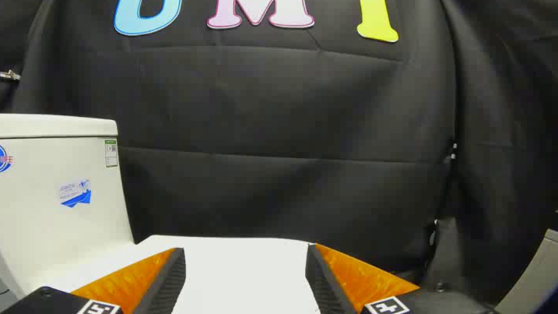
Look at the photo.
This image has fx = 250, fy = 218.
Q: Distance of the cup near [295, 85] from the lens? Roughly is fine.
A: Cup not found
Q: What distance is pixel [402, 65] from the camera at? Roughly is fine.
A: 76 cm
Q: Roughly how far is pixel [328, 12] from pixel [403, 32] in the actual scene? Roughly is fine.
A: 29 cm
